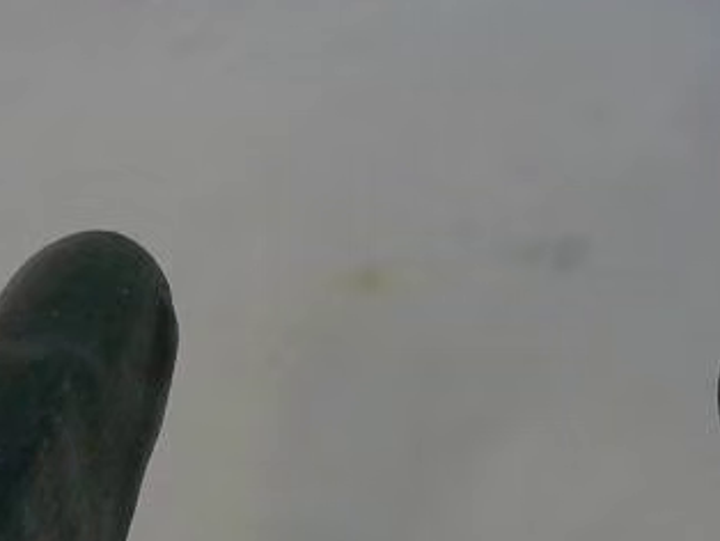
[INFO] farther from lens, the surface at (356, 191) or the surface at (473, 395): The surface at (473, 395).
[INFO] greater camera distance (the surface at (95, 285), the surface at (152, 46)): The surface at (152, 46).
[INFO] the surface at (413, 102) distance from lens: 12.8 inches.
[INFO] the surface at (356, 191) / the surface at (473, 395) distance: 4.5 inches.
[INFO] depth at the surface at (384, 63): 12.5 inches.
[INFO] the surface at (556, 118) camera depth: 12.9 inches.
